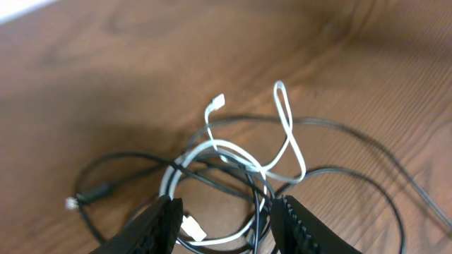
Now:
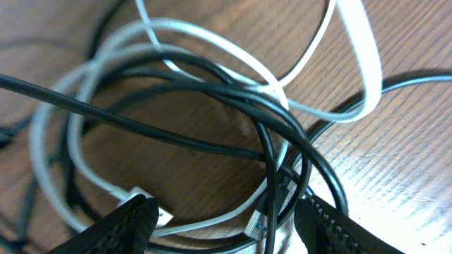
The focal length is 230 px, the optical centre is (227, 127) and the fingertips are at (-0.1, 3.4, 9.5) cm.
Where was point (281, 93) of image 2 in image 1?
[263, 172]
